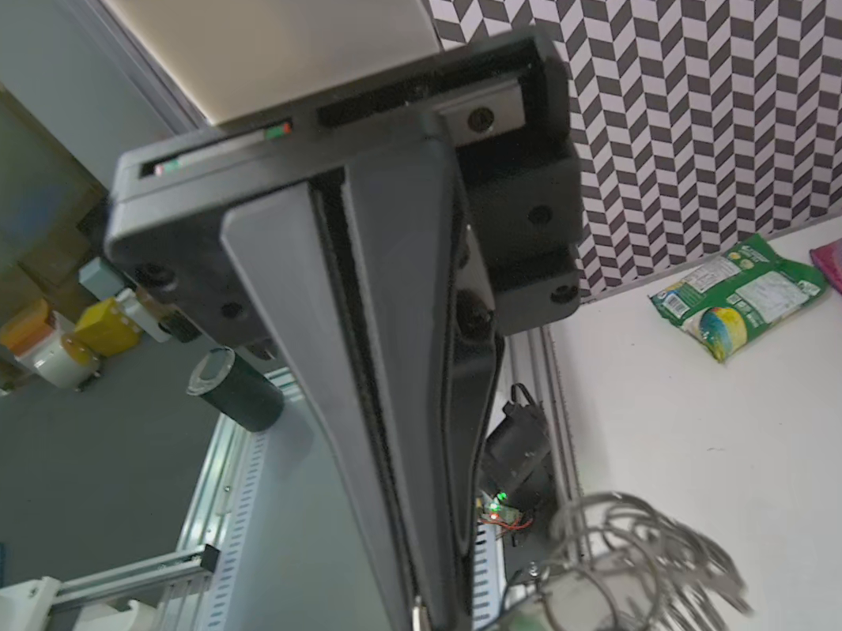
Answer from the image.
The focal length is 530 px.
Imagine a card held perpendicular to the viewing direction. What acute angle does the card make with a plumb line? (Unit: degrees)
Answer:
38
